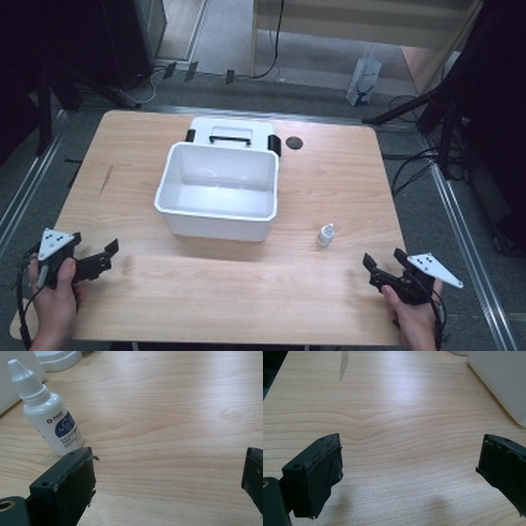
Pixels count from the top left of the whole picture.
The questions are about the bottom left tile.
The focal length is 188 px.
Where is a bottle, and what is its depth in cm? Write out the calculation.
Pixel: (48, 416)
Edges: (25, 415), (59, 396)
Size in the image = √((59 − 25)² + (415 − 396)²) = 39 px
Physical size ≈ 2.9 cm
Distance from the camera = focal length × physical size ÷ size in the image = 188 × 2.9 ÷ 39 = 14.0 cm
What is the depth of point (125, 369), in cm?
29.0
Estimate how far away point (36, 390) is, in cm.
13.9
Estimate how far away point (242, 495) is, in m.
0.122
